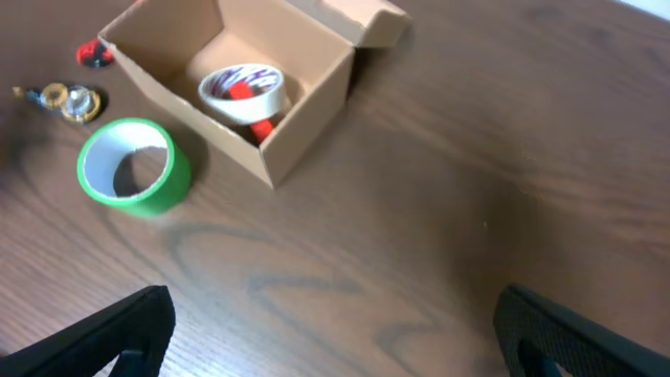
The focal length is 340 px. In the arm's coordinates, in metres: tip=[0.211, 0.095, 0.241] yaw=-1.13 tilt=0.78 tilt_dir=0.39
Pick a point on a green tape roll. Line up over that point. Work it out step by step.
Green tape roll: pixel (131, 134)
Spot straight below the gripper: (319, 311)
Offset right in the image ≈ -0.197 m
Offset up in the image ≈ 0.168 m
Image right, in the arm's axes = (cos(yaw), sin(yaw)) = (cos(-1.13), sin(-1.13)) = (0.427, -0.904)
Image up, in the arm's axes = (-sin(yaw), cos(yaw)) = (0.904, 0.427)
Move = offset right * image right + offset up * image up = -0.197 * (0.427, -0.904) + 0.168 * (0.904, 0.427) = (0.068, 0.250) m
Goal = tip + move = (0.211, 0.095) + (0.068, 0.250) = (0.279, 0.345) m
Length of the move = sqrt(0.068^2 + 0.250^2) = 0.259 m
Already lined up (within 0.02 m)? 0.259 >= 0.02, so no
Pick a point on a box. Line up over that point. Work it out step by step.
Box: pixel (173, 40)
Spot straight below the gripper: (319, 311)
Offset right in the image ≈ -0.167 m
Offset up in the image ≈ 0.277 m
Image right, in the arm's axes = (cos(yaw), sin(yaw)) = (cos(-1.13), sin(-1.13)) = (0.427, -0.904)
Image up, in the arm's axes = (-sin(yaw), cos(yaw)) = (0.904, 0.427)
Move = offset right * image right + offset up * image up = -0.167 * (0.427, -0.904) + 0.277 * (0.904, 0.427) = (0.179, 0.269) m
Goal = tip + move = (0.211, 0.095) + (0.179, 0.269) = (0.390, 0.364) m
Length of the move = sqrt(0.179^2 + 0.269^2) = 0.323 m
Already lined up (within 0.02 m)? 0.323 >= 0.02, so no
